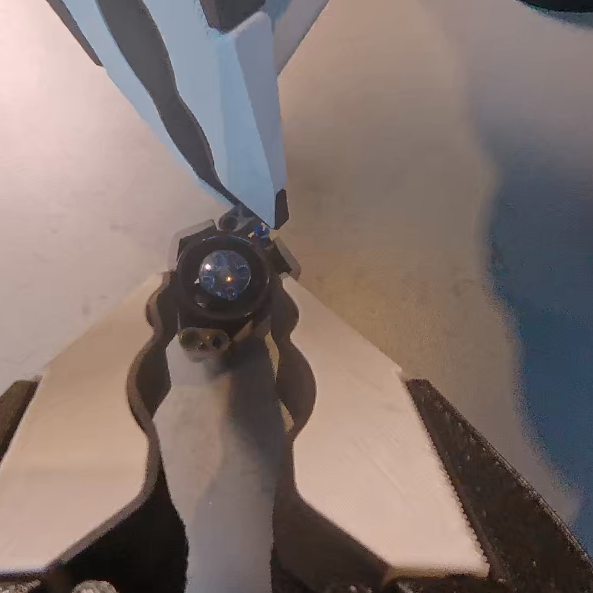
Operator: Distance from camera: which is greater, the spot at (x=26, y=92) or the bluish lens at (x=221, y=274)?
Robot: spot at (x=26, y=92)
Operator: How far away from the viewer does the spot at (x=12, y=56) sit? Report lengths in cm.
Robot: 20.3
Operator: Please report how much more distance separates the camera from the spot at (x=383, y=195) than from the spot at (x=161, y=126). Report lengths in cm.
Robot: 5.8
